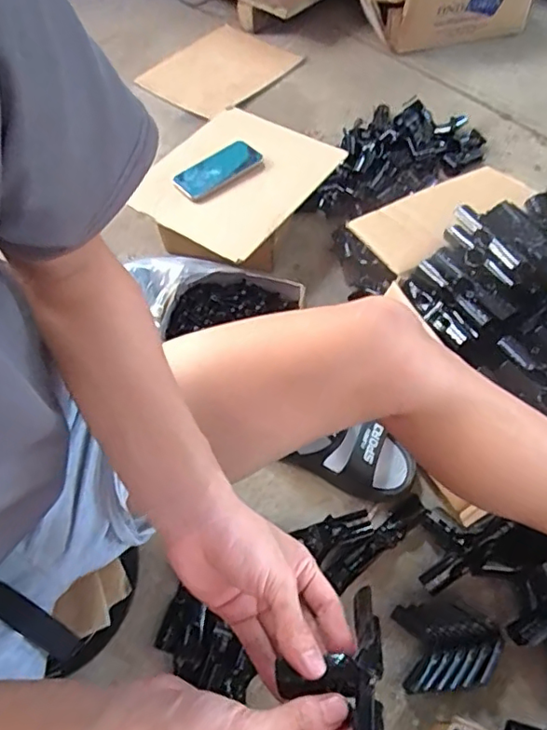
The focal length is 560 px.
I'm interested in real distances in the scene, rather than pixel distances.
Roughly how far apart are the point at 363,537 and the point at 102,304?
17.43 inches

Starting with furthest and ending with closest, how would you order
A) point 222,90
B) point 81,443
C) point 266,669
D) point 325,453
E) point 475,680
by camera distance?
point 222,90
point 325,453
point 475,680
point 81,443
point 266,669

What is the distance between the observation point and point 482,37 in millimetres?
1329

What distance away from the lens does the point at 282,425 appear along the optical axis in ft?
1.717

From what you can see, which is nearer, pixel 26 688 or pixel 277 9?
pixel 26 688

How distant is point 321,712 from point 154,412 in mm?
219

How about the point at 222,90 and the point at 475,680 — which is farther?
the point at 222,90

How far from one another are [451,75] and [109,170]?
1123mm

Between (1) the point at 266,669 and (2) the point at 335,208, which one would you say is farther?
(2) the point at 335,208

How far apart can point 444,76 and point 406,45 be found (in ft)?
0.665

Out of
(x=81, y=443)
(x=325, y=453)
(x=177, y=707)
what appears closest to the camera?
(x=177, y=707)

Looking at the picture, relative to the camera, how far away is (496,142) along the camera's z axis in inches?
43.87

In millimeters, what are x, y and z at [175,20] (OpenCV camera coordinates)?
(-269, -949, 1548)

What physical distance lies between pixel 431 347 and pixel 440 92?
92.8 cm

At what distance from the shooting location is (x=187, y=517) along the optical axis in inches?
14.81

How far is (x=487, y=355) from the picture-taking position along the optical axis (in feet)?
2.224

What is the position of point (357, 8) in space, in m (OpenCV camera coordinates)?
(0.203, -0.863, 1.366)

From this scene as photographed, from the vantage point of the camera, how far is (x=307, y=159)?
96.9cm

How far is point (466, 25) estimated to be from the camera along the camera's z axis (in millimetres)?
1277

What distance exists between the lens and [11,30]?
24.3 cm

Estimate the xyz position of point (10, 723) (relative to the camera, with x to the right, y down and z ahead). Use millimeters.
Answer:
(-152, 207, 321)

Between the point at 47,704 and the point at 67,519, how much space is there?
0.583ft

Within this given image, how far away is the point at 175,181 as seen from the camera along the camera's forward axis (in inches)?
36.29
